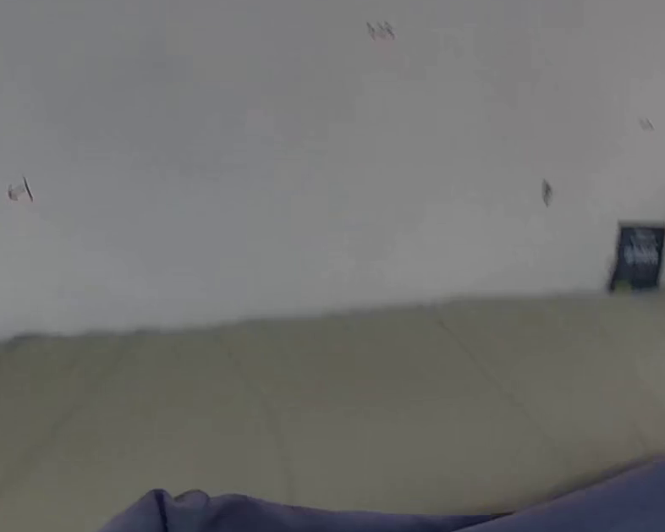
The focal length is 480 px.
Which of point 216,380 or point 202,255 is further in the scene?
point 202,255

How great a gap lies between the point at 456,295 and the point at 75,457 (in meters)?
0.78

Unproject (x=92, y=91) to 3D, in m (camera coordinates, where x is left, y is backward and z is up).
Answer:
(0.371, -0.705, 0.307)

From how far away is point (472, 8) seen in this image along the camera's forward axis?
796 millimetres

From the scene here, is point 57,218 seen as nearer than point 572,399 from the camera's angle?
No

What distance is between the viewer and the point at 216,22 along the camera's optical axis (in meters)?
0.72

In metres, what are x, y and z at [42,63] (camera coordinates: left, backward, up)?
(0.445, -0.665, 0.365)

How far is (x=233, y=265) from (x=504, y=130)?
22.74 inches

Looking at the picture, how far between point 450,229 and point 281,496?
0.65 metres

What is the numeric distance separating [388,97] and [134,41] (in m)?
0.43

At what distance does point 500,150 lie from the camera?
2.963 ft

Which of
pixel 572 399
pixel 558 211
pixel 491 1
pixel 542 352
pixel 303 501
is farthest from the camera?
pixel 558 211

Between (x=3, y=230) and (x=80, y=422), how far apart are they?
463mm

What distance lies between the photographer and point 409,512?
422 millimetres

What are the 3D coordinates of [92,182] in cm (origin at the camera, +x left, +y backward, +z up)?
(40.3, -75.9, 15.9)

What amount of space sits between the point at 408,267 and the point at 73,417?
26.18 inches

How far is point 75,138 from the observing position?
2.378 feet

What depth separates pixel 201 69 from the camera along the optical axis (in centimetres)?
73.8

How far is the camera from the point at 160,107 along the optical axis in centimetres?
74.4

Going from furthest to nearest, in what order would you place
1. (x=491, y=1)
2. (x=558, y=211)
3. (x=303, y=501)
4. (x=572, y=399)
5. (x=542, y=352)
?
(x=558, y=211), (x=491, y=1), (x=542, y=352), (x=572, y=399), (x=303, y=501)

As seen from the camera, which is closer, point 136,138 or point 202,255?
point 136,138

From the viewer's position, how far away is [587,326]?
76.3 centimetres

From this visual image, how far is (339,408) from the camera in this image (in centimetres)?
56.8
